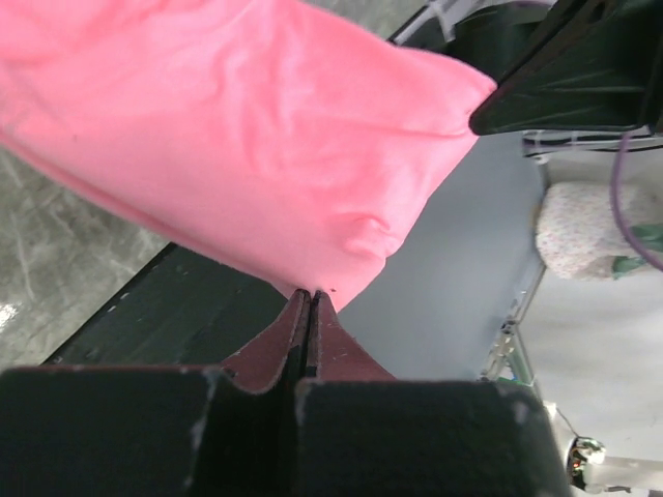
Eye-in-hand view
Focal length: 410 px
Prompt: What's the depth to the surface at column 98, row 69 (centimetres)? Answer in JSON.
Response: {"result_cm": 21.7}

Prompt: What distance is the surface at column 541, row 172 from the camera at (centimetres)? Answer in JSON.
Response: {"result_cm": 78.0}

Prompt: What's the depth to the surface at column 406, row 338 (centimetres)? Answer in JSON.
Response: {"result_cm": 50.6}

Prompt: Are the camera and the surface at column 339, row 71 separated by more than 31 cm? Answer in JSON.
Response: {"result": false}

